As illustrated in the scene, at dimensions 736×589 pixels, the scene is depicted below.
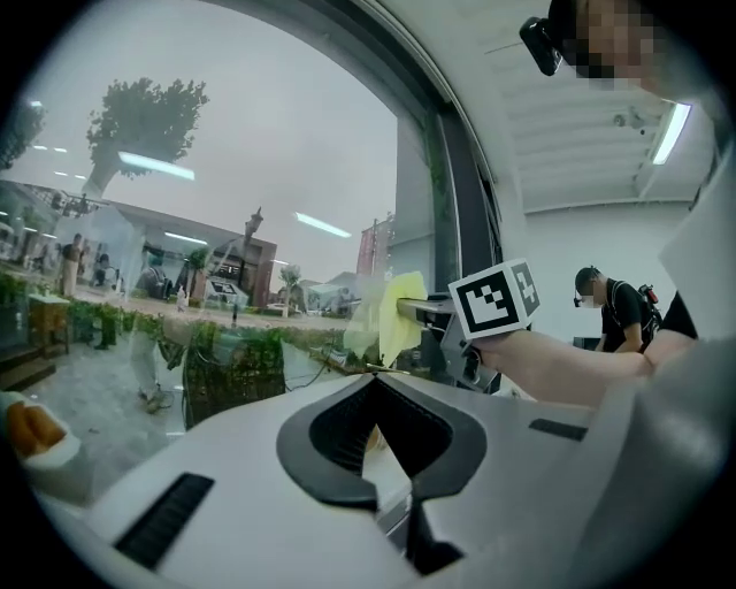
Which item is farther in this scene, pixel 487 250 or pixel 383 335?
pixel 487 250

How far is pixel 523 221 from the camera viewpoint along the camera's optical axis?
117.5cm

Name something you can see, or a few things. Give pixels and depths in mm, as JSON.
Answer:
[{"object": "cloth", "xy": [391, 316], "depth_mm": 289}]

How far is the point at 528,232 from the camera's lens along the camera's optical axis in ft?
3.769

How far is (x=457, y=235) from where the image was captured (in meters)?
0.659

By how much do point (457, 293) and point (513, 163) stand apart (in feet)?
6.529

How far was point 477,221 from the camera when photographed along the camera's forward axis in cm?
63.0

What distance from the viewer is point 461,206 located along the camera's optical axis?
671mm

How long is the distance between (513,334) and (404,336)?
0.582ft

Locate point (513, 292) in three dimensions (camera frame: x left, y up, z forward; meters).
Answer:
(-0.128, -0.002, 0.131)

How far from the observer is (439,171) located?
2.458 feet

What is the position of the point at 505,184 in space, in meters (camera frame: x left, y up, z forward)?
(-1.298, 1.024, 1.274)

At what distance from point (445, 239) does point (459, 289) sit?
594mm

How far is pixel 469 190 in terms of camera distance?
0.659m

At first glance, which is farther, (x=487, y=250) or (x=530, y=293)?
(x=487, y=250)

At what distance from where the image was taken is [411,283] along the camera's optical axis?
281 mm

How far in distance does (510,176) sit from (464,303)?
6.600ft

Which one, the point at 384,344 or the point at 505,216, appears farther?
the point at 505,216
